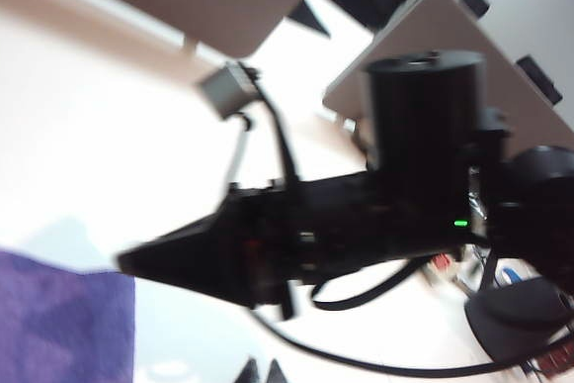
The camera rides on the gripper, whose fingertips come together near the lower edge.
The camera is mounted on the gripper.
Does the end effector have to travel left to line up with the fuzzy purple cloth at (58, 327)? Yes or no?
Yes.

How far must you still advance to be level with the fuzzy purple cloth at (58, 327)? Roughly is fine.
That'd be 0.18 meters.

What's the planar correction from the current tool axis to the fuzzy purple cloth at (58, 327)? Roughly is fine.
Move 0.18 meters to the left and 0.17 meters down.

